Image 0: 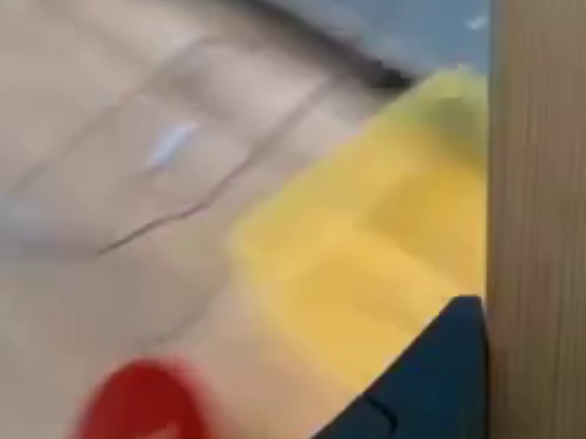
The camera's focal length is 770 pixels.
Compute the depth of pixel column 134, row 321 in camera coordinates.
46.7 cm.

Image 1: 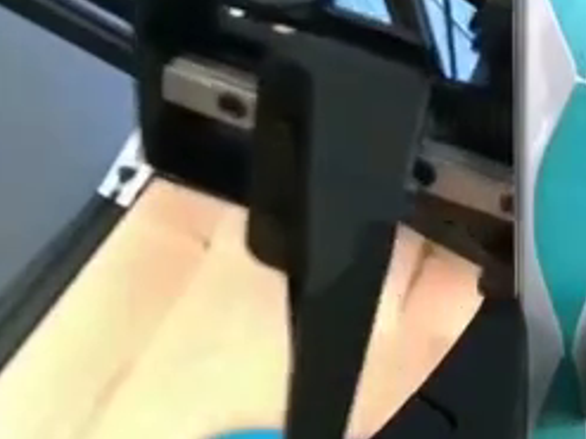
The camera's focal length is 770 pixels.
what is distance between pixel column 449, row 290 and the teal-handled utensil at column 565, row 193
48.2 cm.

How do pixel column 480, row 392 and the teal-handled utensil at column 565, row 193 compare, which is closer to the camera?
Pixel column 480, row 392.

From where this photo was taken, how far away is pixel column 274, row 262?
16.6 cm.

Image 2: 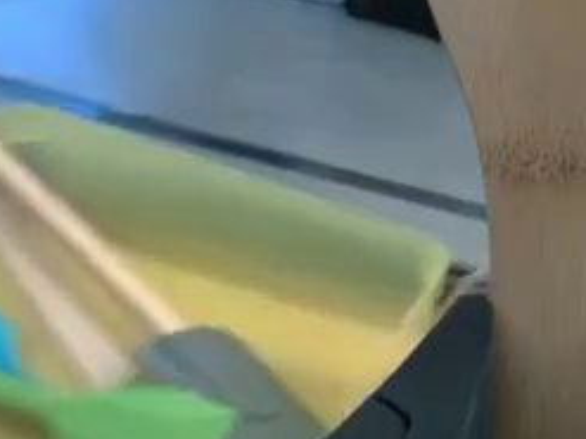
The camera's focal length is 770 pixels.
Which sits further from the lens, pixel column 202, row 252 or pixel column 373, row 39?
Pixel column 373, row 39.

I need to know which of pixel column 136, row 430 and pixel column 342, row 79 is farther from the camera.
Pixel column 342, row 79.

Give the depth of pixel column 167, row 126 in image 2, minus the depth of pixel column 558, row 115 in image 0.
214.4 cm.

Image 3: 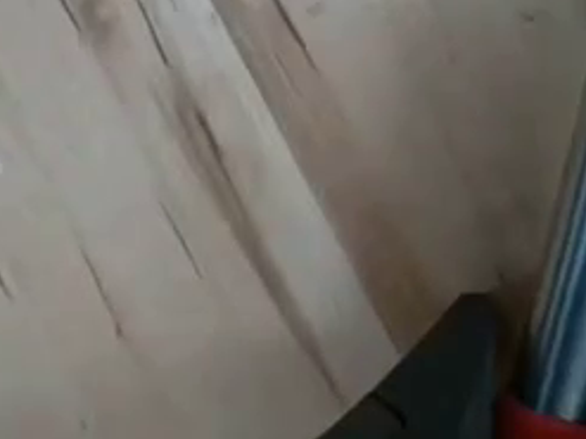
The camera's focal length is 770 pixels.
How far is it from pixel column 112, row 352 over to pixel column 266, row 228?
2.4 cm.

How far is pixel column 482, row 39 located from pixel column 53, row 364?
6.2 cm.

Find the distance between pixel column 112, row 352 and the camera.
9.8 cm.

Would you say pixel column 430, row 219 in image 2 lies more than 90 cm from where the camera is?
Yes.

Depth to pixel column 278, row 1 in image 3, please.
8.5 cm.

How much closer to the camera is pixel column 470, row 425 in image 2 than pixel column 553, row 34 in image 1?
2.7 cm.

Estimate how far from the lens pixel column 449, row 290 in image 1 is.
56.9 cm.

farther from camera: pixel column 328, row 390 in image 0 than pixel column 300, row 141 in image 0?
No.

